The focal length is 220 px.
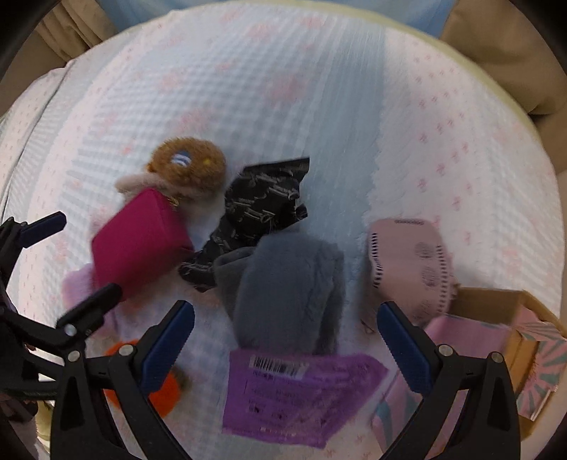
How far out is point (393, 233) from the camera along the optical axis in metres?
0.161

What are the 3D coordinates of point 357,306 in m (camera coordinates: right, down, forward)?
(0.059, 0.053, 0.163)

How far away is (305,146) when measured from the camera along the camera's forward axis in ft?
0.593

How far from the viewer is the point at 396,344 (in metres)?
0.084

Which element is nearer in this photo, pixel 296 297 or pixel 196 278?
pixel 296 297

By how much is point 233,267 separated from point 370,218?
4.61 inches

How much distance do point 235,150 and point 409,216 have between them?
0.166 m

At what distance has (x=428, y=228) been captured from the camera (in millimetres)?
157

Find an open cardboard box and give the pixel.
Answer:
(496, 318)

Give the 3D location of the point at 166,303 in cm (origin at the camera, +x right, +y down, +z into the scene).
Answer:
(-10.5, 5.5, 16.8)

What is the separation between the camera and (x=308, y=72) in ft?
0.635

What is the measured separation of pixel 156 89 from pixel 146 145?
0.332 ft

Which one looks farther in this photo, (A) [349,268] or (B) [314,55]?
(B) [314,55]

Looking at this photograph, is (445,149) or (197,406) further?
(445,149)

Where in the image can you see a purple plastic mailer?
(301, 396)

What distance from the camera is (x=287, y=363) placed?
10.7 centimetres

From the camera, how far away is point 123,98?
0.668 ft

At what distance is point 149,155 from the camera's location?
186mm

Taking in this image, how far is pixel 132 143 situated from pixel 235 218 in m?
0.183
